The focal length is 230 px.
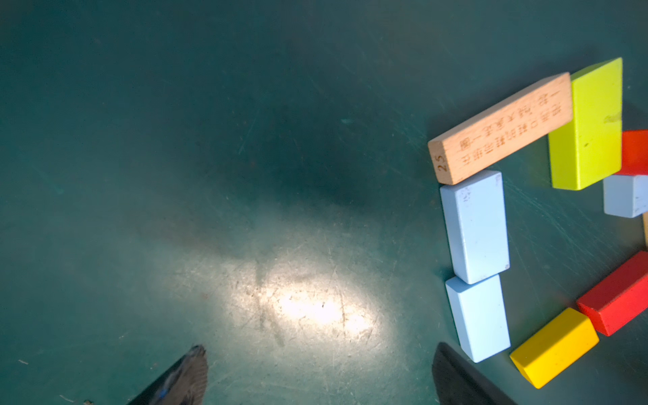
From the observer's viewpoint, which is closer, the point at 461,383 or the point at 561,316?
the point at 461,383

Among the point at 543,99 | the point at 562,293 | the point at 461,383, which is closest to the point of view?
the point at 461,383

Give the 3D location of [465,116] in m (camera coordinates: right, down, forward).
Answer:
(0.082, -0.050, 0.129)

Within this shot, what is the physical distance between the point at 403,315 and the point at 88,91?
20.9 cm

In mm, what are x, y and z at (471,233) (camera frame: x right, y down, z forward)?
(88, 13, 133)

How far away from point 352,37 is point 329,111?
34 millimetres

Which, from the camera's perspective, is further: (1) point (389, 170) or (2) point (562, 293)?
(2) point (562, 293)

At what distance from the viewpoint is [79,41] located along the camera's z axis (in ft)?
0.323

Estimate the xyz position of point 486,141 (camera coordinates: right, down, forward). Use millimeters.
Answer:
(88, -34, 121)

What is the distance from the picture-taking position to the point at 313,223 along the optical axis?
133 mm

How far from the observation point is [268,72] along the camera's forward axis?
0.111m

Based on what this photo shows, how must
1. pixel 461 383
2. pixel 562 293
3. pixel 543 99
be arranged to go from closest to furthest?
1. pixel 461 383
2. pixel 543 99
3. pixel 562 293

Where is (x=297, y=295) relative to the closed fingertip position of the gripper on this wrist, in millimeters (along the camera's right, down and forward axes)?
(-15, 0, 48)

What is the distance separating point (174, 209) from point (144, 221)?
0.055ft

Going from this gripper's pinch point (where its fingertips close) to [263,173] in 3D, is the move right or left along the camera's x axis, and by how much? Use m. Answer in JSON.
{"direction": "left", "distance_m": 0.031}

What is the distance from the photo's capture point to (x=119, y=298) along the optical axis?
5.07 inches

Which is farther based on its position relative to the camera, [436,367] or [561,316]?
[561,316]

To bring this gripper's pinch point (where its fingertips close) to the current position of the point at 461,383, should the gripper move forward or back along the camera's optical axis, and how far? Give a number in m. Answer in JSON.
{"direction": "back", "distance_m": 0.022}

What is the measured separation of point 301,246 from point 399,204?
64 mm

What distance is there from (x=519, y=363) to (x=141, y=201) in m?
0.276

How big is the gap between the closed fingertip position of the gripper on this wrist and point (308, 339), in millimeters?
66

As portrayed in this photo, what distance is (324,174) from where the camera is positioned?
126mm

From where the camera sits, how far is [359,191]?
132 millimetres

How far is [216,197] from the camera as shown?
12.2 cm

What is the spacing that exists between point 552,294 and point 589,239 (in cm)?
4.5

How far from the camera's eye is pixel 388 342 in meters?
0.162

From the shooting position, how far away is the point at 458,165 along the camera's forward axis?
0.401 feet
